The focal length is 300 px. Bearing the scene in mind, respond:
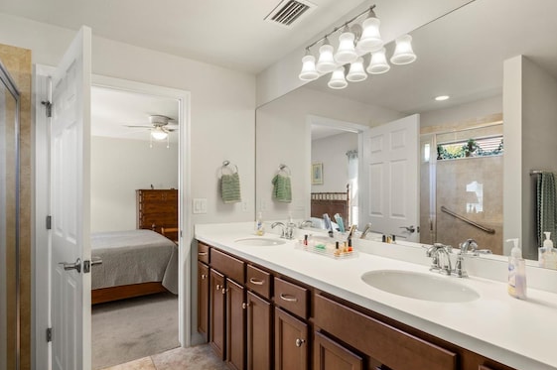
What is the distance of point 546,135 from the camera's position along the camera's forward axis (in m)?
1.09

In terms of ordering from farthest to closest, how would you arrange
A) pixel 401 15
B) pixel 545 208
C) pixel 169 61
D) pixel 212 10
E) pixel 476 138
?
pixel 169 61 > pixel 212 10 > pixel 401 15 > pixel 476 138 > pixel 545 208

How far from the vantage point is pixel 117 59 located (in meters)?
2.27

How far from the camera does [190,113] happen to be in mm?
2528

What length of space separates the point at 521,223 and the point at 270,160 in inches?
75.8

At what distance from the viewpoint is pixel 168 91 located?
245cm

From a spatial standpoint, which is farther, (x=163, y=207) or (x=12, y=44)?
(x=163, y=207)

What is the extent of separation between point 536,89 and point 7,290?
2.79 m

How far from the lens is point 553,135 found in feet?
3.53

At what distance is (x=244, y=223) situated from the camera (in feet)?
9.02

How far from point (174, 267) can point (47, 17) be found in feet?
8.60

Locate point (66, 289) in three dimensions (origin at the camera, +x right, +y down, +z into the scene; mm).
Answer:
(-1159, 572, 1663)

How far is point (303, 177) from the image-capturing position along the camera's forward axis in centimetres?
241

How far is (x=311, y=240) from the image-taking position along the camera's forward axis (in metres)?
2.11

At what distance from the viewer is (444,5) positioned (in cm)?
142

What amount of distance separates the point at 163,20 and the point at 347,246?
6.01 feet

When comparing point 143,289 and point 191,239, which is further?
point 143,289

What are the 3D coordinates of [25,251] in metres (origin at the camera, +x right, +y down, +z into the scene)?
(-1.63, 0.43, 1.97)

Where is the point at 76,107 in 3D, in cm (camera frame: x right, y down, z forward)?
(-96, -37, 148)

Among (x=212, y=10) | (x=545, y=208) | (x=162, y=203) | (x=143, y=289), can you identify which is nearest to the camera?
(x=545, y=208)

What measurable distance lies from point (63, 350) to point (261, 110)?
7.36ft

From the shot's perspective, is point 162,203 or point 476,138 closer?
point 476,138

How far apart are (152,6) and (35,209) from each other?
1.50 m
